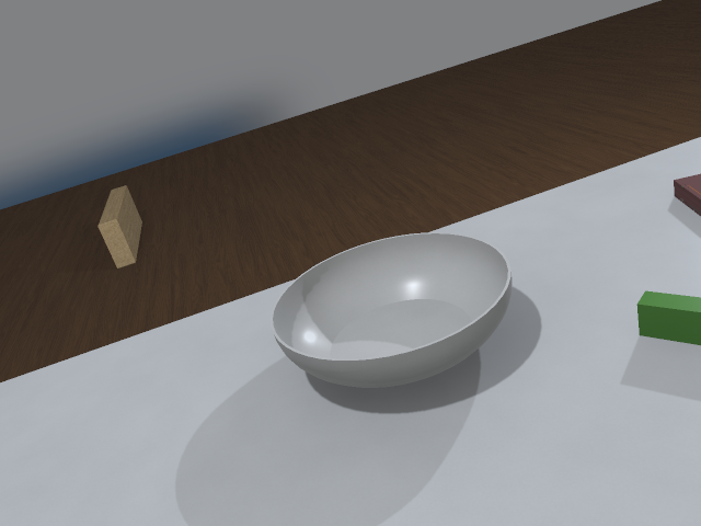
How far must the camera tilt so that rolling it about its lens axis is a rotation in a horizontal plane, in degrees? roughly 65°
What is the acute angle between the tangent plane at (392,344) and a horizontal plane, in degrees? roughly 0°
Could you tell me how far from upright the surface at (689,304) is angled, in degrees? roughly 90°
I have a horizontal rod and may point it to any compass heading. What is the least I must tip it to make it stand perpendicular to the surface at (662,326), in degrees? roughly 0°
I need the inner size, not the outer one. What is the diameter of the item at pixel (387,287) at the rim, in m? roughly 0.105 m
